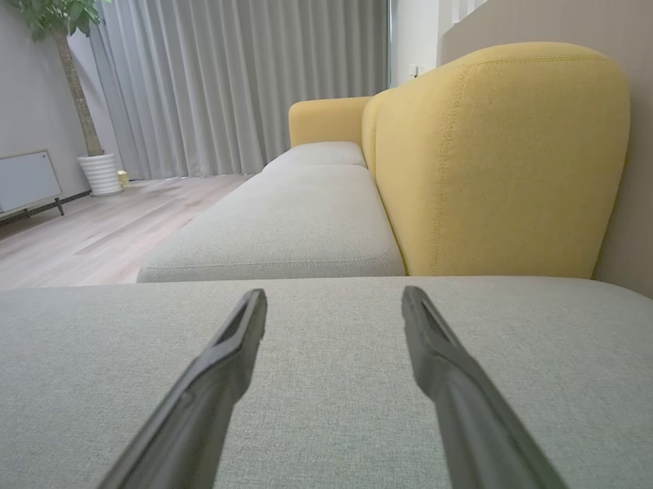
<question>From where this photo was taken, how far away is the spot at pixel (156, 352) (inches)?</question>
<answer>12.9</answer>
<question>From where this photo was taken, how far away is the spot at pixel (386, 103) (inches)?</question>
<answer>49.5</answer>
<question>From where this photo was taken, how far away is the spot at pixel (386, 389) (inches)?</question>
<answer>10.5</answer>
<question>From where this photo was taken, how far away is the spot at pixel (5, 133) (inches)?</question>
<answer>99.8</answer>
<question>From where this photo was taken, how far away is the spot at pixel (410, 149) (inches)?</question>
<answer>26.6</answer>
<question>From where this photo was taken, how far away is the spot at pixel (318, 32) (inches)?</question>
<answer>134.0</answer>
